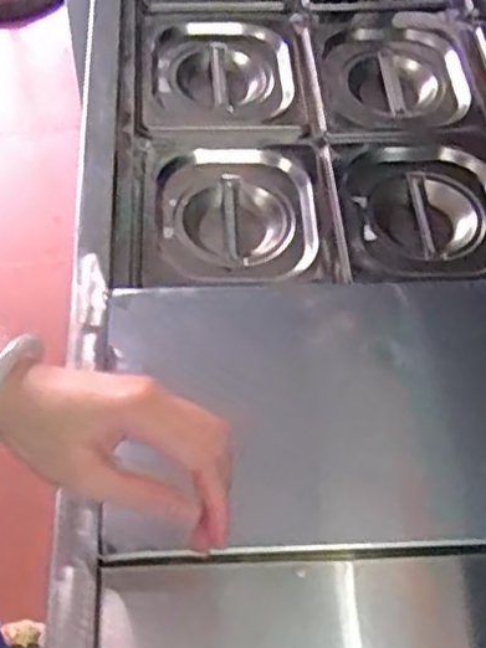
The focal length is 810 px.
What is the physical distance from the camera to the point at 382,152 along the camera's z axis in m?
0.741

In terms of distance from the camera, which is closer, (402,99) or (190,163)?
(190,163)

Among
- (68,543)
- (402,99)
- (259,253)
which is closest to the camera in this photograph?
(68,543)

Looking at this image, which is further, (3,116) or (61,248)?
(3,116)

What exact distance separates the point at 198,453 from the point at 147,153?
1.373ft

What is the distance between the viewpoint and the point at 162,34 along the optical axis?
81.0 centimetres

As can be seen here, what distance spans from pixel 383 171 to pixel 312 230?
109mm

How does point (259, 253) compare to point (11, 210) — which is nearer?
point (259, 253)

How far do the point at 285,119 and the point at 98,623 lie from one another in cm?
49.2

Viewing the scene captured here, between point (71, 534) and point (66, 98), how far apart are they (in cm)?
165.6

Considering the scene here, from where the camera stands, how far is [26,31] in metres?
2.063

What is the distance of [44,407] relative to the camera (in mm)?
374

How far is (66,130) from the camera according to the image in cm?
192.2

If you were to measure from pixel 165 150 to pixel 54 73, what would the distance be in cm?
141.7

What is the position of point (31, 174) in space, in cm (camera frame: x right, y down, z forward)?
(-44.8, -31.7, 171.1)

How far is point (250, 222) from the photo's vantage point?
70.5cm

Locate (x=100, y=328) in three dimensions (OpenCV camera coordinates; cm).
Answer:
(-10.3, 0.3, 57.9)

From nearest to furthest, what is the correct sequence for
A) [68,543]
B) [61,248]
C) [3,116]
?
[68,543] < [61,248] < [3,116]

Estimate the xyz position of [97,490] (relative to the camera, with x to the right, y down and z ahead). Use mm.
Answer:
(-68, 78, 371)

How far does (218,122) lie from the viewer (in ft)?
2.537

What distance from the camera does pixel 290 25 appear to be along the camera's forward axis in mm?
839

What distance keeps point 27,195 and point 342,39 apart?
1.018 m

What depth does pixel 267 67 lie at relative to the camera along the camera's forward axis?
0.800 m
